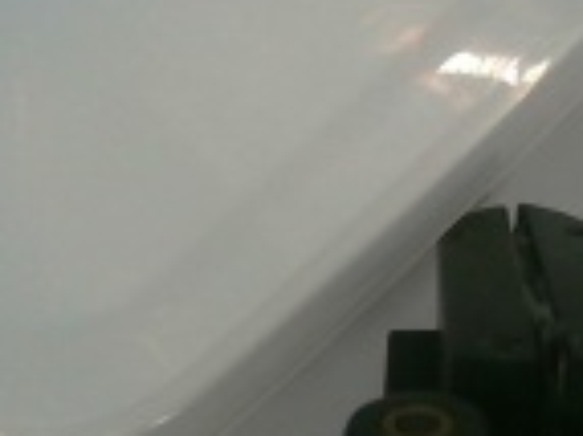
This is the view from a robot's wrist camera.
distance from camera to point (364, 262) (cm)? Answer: 14.1 centimetres
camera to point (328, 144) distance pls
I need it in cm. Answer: 15.9 centimetres
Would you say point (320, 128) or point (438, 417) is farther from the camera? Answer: Point (320, 128)
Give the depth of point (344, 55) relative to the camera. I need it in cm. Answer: 16.6 centimetres
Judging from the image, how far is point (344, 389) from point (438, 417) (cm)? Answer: 9.0 centimetres
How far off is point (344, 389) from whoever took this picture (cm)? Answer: 16.0 centimetres
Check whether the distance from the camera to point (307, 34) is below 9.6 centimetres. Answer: No
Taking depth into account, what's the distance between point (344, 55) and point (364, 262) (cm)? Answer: 4.5 centimetres
